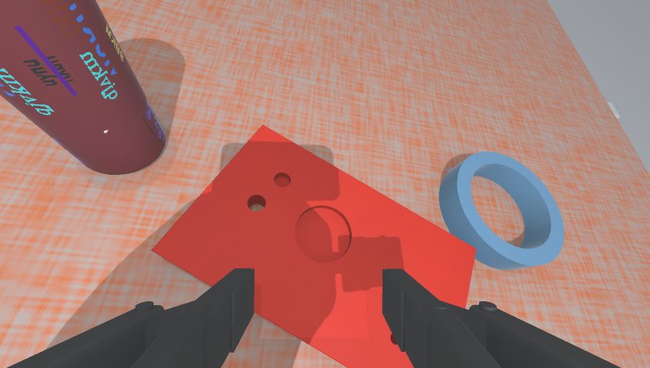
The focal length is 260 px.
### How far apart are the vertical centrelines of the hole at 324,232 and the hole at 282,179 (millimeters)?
47 millimeters

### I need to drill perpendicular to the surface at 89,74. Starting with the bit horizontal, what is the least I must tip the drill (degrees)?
0 deg

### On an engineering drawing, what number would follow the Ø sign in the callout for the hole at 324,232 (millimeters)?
39 millimeters

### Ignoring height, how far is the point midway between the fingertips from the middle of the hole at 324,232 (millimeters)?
40 millimeters

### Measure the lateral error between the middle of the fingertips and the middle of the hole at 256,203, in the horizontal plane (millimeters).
66 millimeters

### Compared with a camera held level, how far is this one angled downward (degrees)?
61 deg

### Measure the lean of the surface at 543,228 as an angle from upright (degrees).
0 deg

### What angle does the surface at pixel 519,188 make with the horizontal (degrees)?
90 deg

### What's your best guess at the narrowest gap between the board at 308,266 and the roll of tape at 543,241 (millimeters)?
5 millimeters

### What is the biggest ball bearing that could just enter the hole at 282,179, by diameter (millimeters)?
12 millimeters

